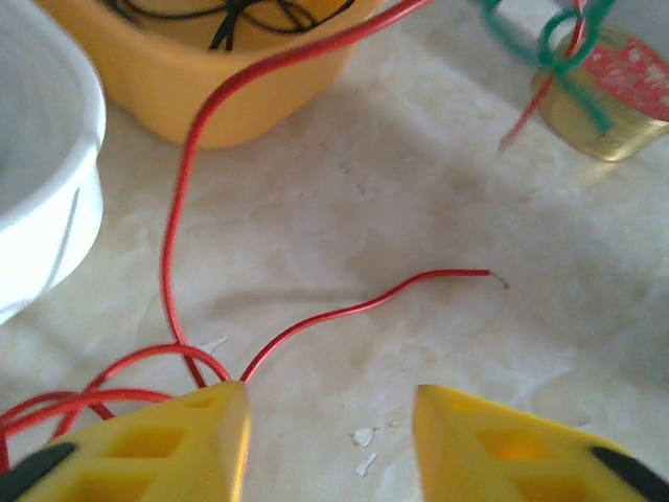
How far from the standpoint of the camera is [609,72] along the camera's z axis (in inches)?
10.63

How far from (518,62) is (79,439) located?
36.2 centimetres

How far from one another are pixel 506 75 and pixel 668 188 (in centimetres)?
14.3

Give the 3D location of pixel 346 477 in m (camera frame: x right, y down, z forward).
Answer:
(0.007, 0.084, 0.155)

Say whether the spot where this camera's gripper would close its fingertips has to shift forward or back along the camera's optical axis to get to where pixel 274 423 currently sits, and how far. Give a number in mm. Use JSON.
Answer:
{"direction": "forward", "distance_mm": 63}

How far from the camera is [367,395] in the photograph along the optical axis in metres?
0.171

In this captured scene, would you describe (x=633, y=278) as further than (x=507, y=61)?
No

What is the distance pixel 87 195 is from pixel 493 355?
0.598 ft

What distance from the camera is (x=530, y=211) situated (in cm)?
24.6

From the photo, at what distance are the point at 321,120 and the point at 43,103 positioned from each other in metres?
0.131

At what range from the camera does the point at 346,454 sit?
0.159 m

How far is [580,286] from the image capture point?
9.08 inches

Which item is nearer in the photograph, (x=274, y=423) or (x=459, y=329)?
(x=274, y=423)

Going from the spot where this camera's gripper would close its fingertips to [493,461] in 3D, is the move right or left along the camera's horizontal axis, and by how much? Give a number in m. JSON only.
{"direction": "right", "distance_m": 0.024}

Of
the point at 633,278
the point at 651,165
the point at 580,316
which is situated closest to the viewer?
the point at 580,316

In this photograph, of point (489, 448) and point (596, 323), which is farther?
point (596, 323)

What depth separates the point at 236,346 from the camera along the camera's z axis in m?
0.165

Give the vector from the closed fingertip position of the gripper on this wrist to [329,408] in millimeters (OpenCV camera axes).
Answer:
(0, 27, 71)

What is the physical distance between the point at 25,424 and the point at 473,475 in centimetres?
14.3

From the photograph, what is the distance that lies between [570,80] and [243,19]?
0.708ft

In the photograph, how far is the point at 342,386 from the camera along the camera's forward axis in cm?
17.0

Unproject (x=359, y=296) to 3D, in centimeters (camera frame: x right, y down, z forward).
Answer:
(1.5, 1.9, 19.0)

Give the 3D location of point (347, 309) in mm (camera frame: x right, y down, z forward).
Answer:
(9, 24, 185)

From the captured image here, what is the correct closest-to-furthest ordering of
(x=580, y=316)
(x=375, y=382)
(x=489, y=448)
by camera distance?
(x=489, y=448) → (x=375, y=382) → (x=580, y=316)

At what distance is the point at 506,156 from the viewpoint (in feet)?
0.863

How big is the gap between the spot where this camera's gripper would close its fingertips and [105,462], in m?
0.048

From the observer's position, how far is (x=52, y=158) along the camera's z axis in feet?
0.559
